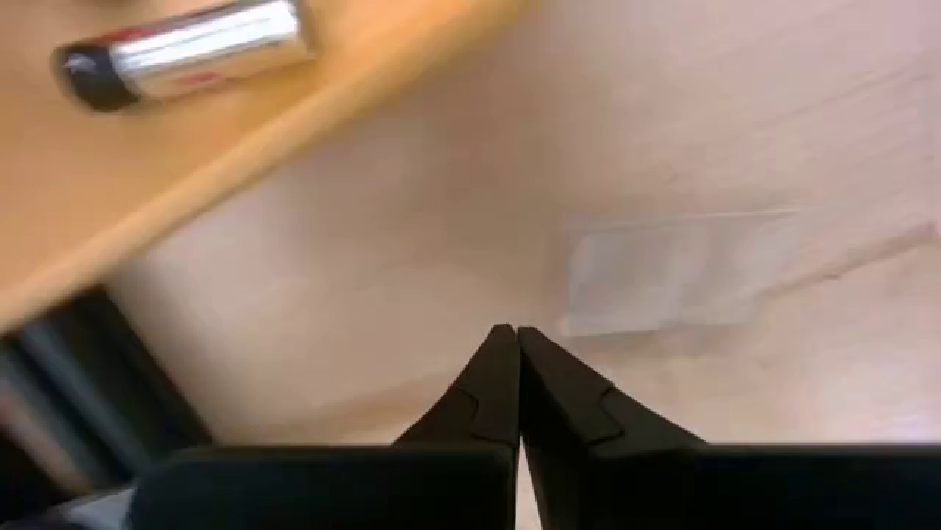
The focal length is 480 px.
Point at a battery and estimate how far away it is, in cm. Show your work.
Position in the image: (162, 59)
Edges: (65, 83), (309, 24)
Span in the image = sqrt((309 - 65)**2 + (83 - 24)**2) = 251 px
Actual span ~ 5.0 cm
Distance = focal length * actual span / span in the image = 480 * 5.0 / 251 = 9.6 cm
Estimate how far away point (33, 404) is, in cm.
11.4
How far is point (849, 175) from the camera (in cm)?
11.4
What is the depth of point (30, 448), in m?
0.119
